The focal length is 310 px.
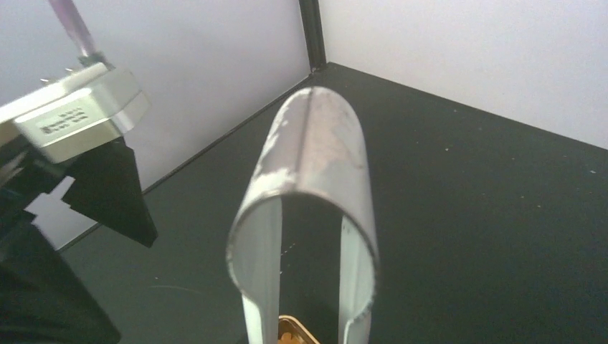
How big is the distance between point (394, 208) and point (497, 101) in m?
0.267

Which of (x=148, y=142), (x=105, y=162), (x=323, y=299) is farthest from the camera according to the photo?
(x=148, y=142)

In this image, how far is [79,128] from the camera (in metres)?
0.133

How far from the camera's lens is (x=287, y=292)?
0.353m

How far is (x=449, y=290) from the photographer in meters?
0.322

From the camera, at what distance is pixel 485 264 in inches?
13.11

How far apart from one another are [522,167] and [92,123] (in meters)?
0.475

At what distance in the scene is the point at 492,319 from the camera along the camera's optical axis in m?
0.296

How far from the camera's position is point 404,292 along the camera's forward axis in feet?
1.078

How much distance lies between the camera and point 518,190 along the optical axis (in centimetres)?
38.7

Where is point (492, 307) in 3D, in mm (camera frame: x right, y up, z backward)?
(190, -132, -303)

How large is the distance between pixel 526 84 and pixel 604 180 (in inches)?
6.33

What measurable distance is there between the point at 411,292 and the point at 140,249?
1.174 feet

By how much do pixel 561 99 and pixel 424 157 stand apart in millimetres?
201

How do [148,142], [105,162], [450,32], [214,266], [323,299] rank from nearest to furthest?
[105,162], [323,299], [214,266], [450,32], [148,142]

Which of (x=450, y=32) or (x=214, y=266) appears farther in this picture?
(x=450, y=32)

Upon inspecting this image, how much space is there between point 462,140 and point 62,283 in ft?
1.595

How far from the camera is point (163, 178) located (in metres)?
0.542

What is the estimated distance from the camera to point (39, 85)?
1.362 feet

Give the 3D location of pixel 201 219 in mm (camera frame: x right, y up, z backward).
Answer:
(-144, -67, -449)

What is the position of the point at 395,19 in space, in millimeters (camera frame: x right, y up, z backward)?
(165, 266, -535)

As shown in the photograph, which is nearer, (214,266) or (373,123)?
(214,266)

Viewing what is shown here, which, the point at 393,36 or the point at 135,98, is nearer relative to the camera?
the point at 135,98
